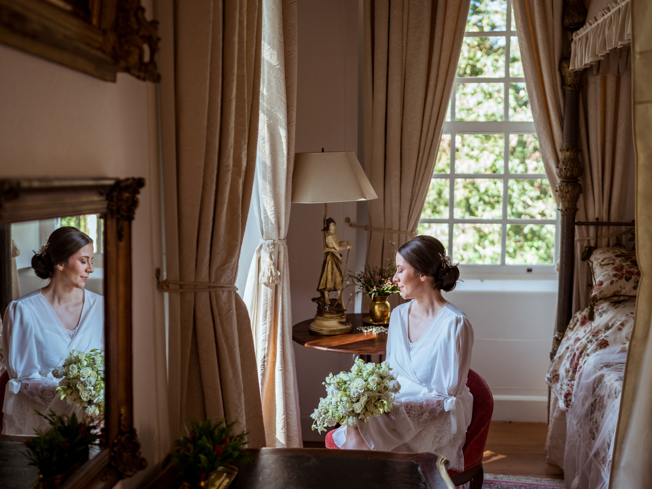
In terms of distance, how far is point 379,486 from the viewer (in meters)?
1.30

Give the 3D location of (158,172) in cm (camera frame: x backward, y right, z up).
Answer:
(-145, -45, 19)

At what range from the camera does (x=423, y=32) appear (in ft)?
11.2

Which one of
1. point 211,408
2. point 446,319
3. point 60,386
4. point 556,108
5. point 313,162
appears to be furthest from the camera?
point 556,108

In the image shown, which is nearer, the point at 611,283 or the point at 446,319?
the point at 446,319

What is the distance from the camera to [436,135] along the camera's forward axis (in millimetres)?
3494

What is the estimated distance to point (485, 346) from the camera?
3.80 meters

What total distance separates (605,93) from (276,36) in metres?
2.13

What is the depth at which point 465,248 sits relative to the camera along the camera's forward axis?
3.87 m

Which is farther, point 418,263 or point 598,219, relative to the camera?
point 598,219

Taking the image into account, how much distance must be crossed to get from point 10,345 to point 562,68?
3.40 meters

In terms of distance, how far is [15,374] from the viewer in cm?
88

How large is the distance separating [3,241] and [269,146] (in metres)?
1.93

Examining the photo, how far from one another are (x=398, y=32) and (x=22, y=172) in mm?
2975

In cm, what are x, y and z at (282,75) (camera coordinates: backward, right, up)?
(-265, -21, 83)

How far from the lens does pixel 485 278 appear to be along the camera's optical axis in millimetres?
3864

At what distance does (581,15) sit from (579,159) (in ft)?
2.83

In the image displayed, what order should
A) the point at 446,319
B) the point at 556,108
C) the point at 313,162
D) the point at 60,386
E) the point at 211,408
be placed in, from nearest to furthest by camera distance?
the point at 60,386
the point at 211,408
the point at 446,319
the point at 313,162
the point at 556,108

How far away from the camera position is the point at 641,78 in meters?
1.56

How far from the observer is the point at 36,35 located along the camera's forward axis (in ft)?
2.76

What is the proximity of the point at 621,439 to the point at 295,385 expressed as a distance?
5.58 feet

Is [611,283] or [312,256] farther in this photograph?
[312,256]

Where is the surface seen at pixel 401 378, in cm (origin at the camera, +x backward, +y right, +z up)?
(-242, 34, -60)
